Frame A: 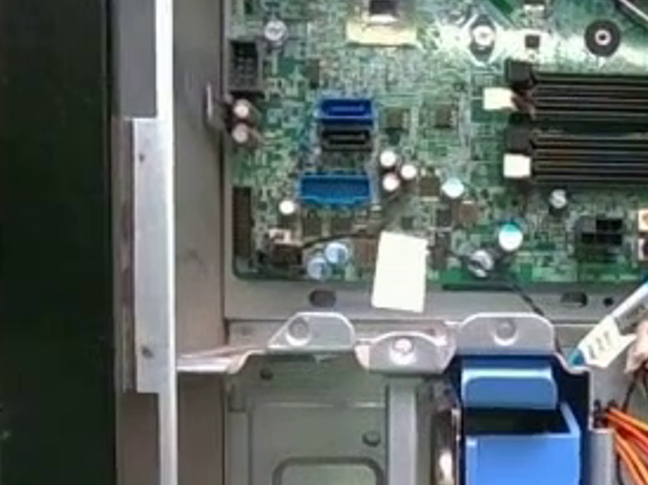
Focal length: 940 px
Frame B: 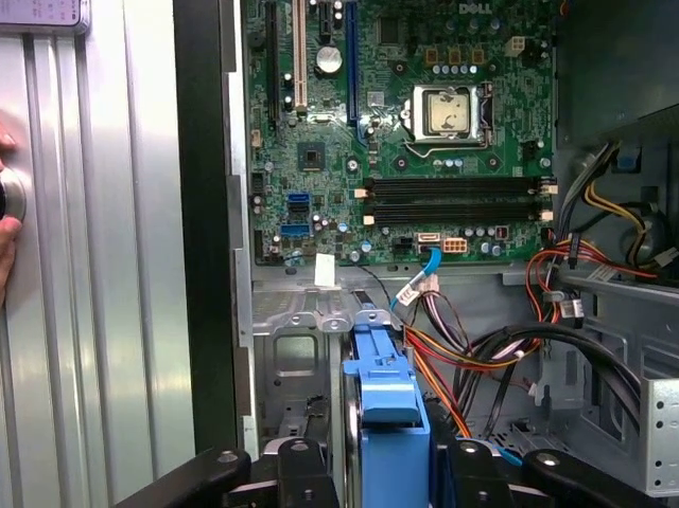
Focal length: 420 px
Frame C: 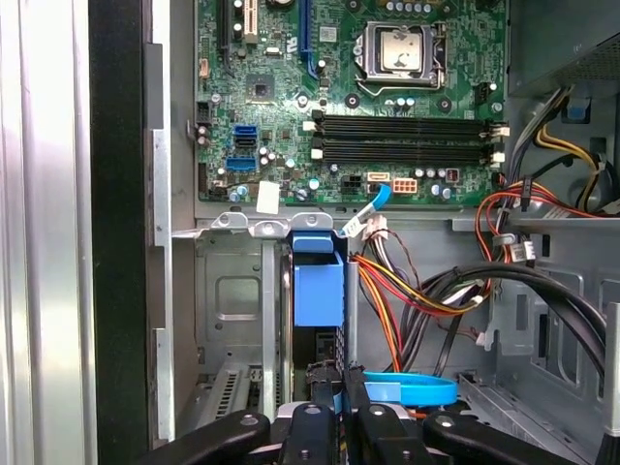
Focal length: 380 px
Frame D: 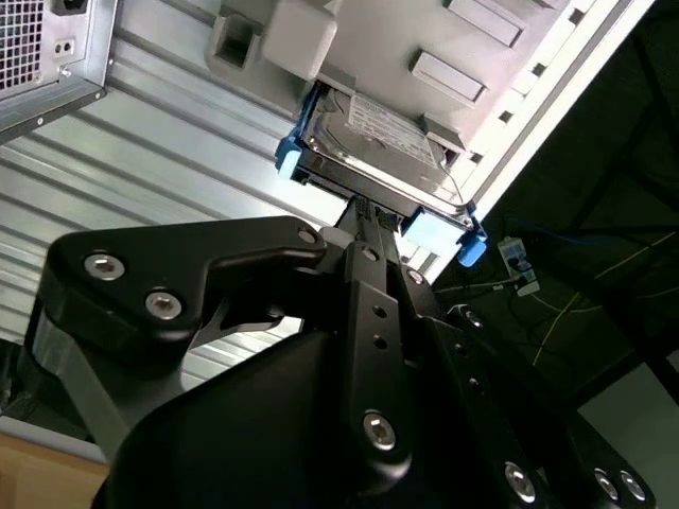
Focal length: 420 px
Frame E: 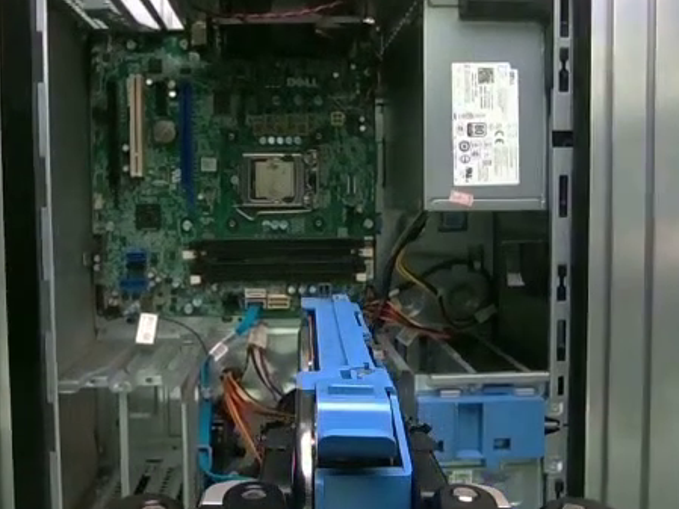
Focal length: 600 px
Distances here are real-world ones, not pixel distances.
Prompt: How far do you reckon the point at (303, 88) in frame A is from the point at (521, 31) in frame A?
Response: 7.3 centimeters

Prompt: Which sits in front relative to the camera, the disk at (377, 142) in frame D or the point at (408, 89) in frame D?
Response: the disk at (377, 142) in frame D

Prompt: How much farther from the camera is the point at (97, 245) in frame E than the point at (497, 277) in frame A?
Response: 19.3 centimeters

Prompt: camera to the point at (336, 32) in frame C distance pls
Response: 30.1 centimeters

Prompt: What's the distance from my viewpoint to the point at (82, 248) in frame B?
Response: 34.4 centimeters

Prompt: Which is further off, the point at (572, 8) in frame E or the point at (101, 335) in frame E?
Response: the point at (101, 335) in frame E

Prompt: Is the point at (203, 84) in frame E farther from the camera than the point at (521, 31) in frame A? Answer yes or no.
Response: yes

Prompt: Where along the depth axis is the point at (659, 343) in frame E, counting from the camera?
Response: 58.0 centimeters

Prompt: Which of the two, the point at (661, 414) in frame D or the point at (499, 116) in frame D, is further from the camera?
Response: the point at (661, 414) in frame D

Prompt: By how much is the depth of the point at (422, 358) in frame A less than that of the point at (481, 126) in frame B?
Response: 16.9 centimeters

